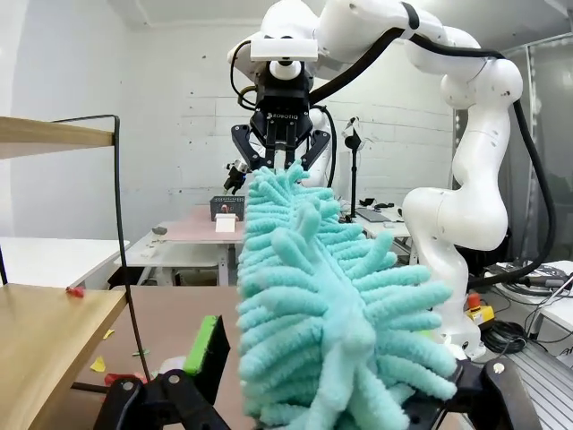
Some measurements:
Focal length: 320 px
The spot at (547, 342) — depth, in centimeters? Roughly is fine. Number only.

62

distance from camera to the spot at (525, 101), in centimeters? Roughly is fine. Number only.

240

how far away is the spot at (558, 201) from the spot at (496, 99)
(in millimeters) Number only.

2567

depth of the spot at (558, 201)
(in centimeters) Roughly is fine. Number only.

216

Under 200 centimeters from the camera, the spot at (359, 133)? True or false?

False

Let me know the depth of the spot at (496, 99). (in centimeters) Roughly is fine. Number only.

54

